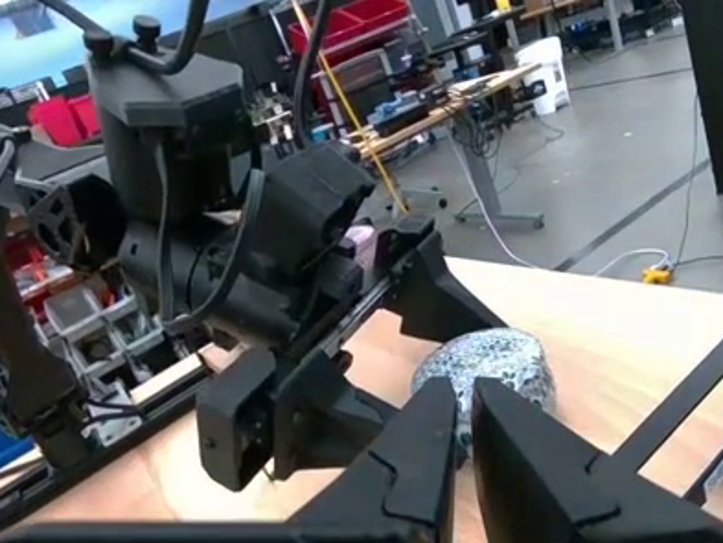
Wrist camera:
Point column 46, row 135 sits 7.1 ft from the camera.
Point column 403, row 394 lies at roughly 1.1 ft from the camera.
Taking point column 422, row 426 as the reference, point column 604, row 247 is farther away by 8.3 ft.
The distance from the camera to point column 488, row 0 is 17.8 ft.
Out of point column 477, row 46 and point column 127, row 455, closest to the camera is point column 127, row 455.
Point column 127, row 455 and point column 477, row 46 sit about 16.3 ft from each other.
